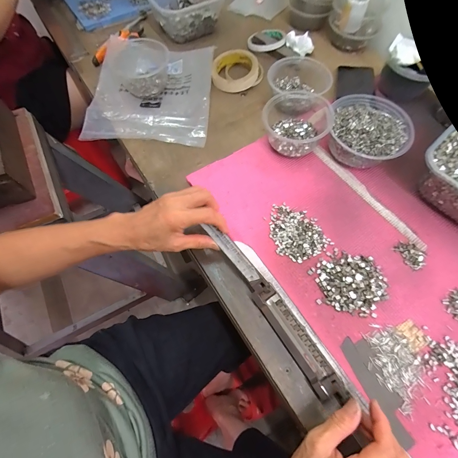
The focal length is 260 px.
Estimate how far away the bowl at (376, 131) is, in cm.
44.4
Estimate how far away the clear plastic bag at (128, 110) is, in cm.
53.1
